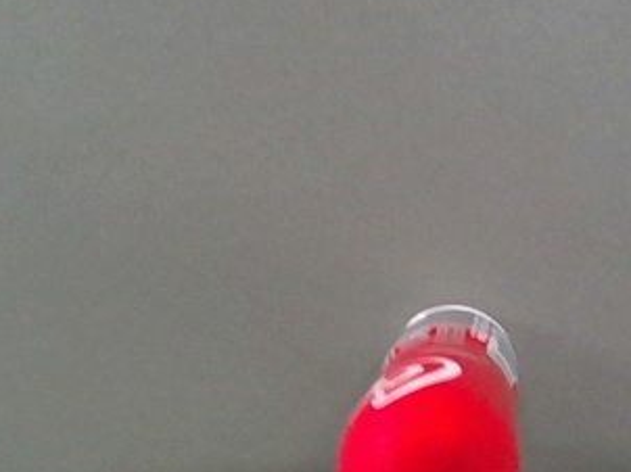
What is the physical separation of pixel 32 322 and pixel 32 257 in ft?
0.092

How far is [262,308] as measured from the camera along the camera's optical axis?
0.342 metres

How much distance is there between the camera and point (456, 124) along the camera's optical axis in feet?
1.044

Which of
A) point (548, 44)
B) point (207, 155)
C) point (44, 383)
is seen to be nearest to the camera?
point (548, 44)

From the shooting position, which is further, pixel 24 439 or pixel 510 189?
pixel 24 439

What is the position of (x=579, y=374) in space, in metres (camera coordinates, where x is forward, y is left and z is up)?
(0.318, -0.109, -0.057)

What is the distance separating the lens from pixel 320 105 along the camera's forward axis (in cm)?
32.8

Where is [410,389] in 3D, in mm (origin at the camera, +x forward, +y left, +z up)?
(233, -28, -45)

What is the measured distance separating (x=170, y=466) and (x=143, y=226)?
4.16 inches

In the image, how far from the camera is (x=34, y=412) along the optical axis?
0.369 meters

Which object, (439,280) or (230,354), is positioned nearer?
(439,280)

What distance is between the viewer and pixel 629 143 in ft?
1.002

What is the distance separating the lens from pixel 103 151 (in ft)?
1.142

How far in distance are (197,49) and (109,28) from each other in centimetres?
3.6

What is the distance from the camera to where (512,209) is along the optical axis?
1.039 ft

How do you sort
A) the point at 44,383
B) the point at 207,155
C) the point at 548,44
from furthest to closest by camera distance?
the point at 44,383 → the point at 207,155 → the point at 548,44

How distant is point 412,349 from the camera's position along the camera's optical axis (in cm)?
27.7

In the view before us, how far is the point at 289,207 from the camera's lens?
335 mm

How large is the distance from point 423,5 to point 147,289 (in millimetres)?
161

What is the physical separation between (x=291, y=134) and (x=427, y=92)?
0.185ft

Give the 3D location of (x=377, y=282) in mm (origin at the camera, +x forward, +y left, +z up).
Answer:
(331, -26, -20)

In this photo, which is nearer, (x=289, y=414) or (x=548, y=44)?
(x=548, y=44)

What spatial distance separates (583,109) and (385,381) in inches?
5.41
